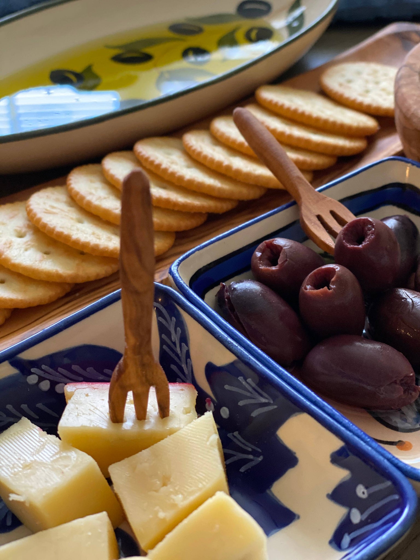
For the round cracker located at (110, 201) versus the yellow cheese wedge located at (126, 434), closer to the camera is the yellow cheese wedge.
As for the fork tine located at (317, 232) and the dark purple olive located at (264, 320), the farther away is the fork tine.
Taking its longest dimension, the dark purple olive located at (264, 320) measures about 1 inch.
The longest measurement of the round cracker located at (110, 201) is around 2 inches.
